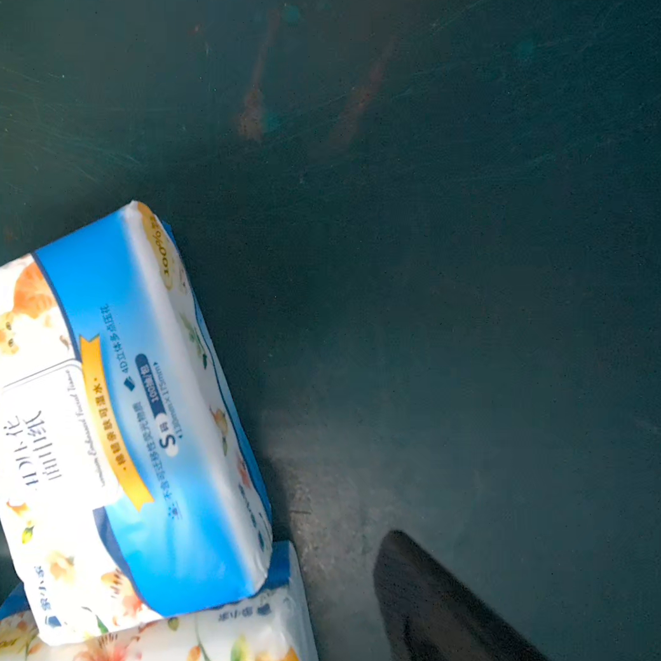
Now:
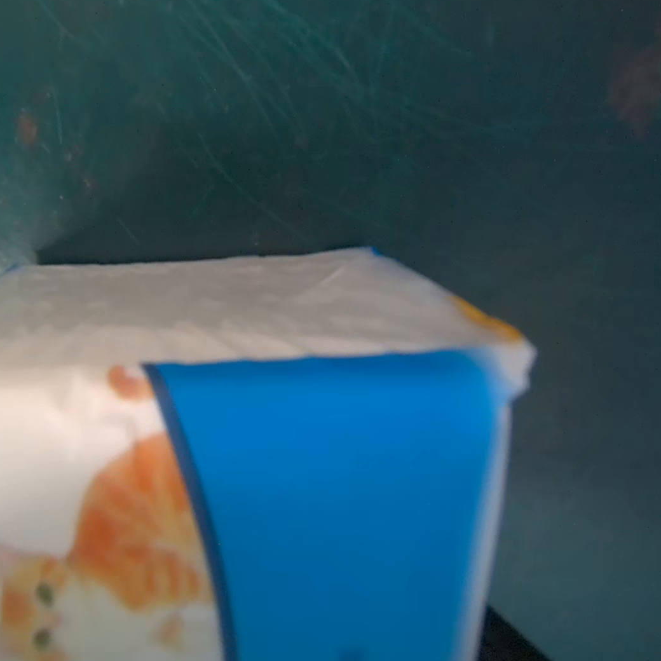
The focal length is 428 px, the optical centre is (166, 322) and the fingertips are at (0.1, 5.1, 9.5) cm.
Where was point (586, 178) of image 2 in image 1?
[247, 165]
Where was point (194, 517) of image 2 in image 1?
[45, 280]
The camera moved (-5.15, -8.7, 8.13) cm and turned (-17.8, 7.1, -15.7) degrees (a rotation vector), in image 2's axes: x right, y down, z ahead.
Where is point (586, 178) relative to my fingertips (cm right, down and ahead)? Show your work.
Match in image 1: (247, 165)
Lens distortion: small
Without the rotation = (247, 165) rotated by (17.8, -7.1, 15.7) degrees = (268, 24)
Parallax in x = 268 − 586 = -318 px
Pixels from centre = 268 − 166 = 102 px
Depth = (focal length × move right − pixels from centre × move ahead) / parallax = (428 × (-5.15) − 102 × 8.13) / (-318) = (-2204.2 − 829.26) / (-318) = -3033.46 / (-318) = 9.5 cm
Right of the camera ≈ 9.4 cm
Down from the camera ≈ -3.0 cm
Offset = (right, down, depth) − fingertips = (9.4, -3.0, 9.5) − (0.1, 5.1, 9.5) = (9.3, -8.1, 0.0) cm
Between the fingers? no
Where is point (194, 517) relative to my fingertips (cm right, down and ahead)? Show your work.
Match in image 1: (45, 280)
Lens distortion: small
Without the rotation = (45, 280) rotated by (17.8, -7.1, 15.7) degrees = (9, 87)
Parallax in y = 87 − 517 = -430 px
Pixels from centre = 87 − 322 = -235 px
Depth = (focal length × move down − pixels from centre × move ahead) / parallax = (428 × (-8.7) − (-235) × 8.13) / (-430) = (-3723.6 − (-1910.55)) / (-430) = -1813.05 / (-430) = 4.2 cm
Right of the camera = (x − centre x) × depth / focal length = (194 − 166) × 4.2 / 428 = 0.3 cm
Down from the camera = (y − centre y) × depth / focal length = (517 − 322) × 4.2 / 428 = 1.9 cm
Offset = (right, down, depth) − fingertips = (0.3, 1.9, 4.2) − (0.1, 5.1, 9.5) = (0.2, -3.2, -5.3) cm
Between the fingers? no
